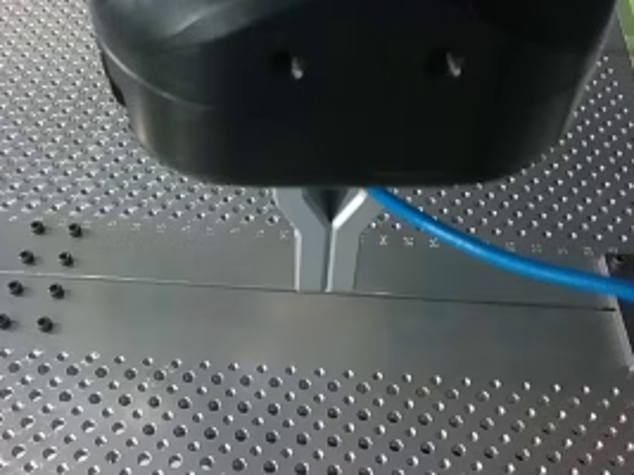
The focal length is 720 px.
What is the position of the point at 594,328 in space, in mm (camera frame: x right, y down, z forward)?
(200, 66, 537)

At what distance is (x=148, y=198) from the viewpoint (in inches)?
23.35

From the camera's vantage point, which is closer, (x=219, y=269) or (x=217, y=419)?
(x=217, y=419)

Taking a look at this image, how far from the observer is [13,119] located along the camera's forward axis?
646 mm

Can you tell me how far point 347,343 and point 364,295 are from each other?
0.148 ft

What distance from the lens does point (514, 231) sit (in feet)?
1.951

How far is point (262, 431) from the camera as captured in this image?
46.5 centimetres

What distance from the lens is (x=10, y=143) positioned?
2.052ft

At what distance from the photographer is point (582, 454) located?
0.472m

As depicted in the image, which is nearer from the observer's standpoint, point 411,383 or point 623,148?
point 411,383

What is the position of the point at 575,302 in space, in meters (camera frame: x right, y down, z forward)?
(0.192, 0.049, 0.552)

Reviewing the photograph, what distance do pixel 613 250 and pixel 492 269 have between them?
10.1 centimetres

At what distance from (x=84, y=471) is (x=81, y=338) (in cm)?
9.9

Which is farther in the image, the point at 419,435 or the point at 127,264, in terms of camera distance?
the point at 127,264

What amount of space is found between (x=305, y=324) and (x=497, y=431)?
148mm

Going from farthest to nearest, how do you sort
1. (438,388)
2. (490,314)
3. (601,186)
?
(601,186)
(490,314)
(438,388)

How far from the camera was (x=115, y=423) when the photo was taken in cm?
46.2

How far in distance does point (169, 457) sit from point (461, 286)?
25.0 cm

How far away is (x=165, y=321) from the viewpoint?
51.5 cm

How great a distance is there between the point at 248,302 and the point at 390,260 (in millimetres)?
118

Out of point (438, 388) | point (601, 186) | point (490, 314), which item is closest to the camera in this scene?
point (438, 388)

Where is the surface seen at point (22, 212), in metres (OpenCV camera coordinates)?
(-0.239, -0.020, 0.574)

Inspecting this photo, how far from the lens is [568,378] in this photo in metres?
0.508
